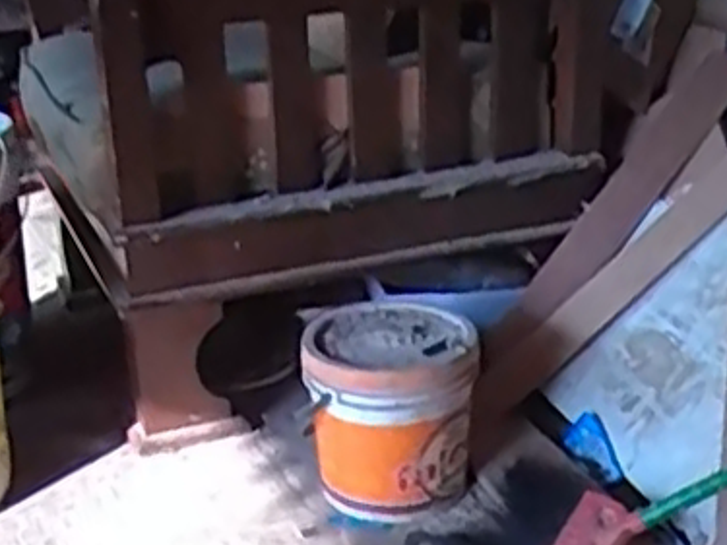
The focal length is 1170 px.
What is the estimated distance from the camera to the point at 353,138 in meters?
1.539

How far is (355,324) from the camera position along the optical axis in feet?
4.536

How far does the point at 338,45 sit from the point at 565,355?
1.622 feet

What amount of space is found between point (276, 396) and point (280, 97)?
16.26 inches

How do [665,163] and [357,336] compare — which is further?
[665,163]

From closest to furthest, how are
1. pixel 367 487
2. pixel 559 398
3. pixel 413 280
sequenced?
pixel 367 487 → pixel 559 398 → pixel 413 280

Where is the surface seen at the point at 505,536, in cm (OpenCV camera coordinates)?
(15.5, 28.9, 127.2)

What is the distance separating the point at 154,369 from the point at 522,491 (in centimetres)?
49.7

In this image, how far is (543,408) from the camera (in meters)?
1.494

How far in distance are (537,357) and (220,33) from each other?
1.886ft

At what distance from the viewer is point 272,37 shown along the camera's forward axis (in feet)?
4.715

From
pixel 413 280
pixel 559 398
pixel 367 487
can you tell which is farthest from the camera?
pixel 413 280

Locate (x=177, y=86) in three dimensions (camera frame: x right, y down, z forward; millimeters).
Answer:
(-225, -225, 1421)

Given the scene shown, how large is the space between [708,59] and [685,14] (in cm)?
9.3

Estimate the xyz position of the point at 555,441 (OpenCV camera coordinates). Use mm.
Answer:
(239, 210, 1447)

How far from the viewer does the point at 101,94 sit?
4.525 feet

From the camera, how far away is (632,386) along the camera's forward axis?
1.429 metres

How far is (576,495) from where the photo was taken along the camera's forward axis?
4.249 feet

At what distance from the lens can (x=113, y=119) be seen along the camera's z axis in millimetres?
1388

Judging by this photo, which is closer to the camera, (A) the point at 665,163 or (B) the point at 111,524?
(B) the point at 111,524

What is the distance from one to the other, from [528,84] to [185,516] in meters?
0.731

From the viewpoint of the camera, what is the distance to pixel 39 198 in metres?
2.303
